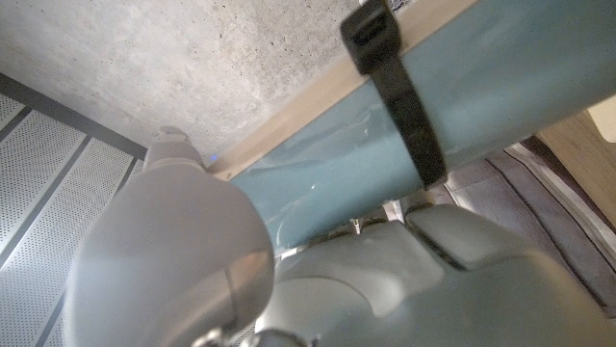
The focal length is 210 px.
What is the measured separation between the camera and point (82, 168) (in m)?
0.988

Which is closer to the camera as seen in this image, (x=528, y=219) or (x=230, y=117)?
(x=528, y=219)

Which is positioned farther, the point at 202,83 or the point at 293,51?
the point at 202,83

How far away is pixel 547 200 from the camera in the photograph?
46.6cm

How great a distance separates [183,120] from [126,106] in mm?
242

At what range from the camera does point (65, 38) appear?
2.550 ft

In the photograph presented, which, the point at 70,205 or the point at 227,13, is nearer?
the point at 227,13

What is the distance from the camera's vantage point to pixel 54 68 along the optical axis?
86.4 cm

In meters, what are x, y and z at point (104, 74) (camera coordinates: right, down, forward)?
(-0.835, -0.405, 0.894)

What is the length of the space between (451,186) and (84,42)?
4.348 feet

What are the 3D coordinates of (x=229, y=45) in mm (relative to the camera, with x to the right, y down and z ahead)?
(-287, -472, 819)

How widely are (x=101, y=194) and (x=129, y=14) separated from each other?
2.426 ft

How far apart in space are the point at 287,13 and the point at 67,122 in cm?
111.1

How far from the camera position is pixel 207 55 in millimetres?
846

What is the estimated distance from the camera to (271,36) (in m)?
0.795

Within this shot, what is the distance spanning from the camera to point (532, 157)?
51.9 centimetres

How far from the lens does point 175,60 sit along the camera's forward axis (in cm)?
85.8

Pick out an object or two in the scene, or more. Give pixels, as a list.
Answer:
- pale blue roll [462, 125]
